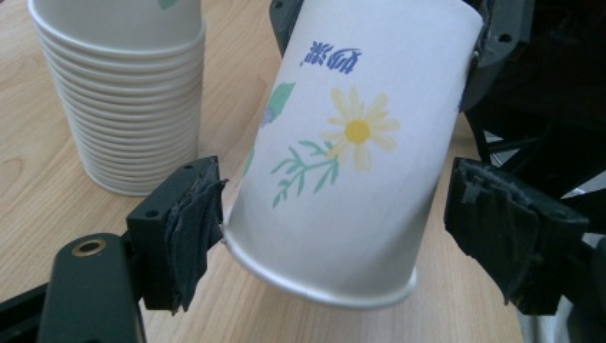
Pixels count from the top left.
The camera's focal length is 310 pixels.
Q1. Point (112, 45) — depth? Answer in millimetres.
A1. 124 millimetres

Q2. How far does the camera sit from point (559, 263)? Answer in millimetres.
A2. 59 millimetres

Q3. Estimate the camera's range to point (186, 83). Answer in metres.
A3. 0.156 metres

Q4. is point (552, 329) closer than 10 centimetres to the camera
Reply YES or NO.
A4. NO

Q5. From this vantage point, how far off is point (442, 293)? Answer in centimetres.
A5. 21.3 centimetres

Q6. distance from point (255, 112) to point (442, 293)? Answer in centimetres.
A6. 20.8 centimetres

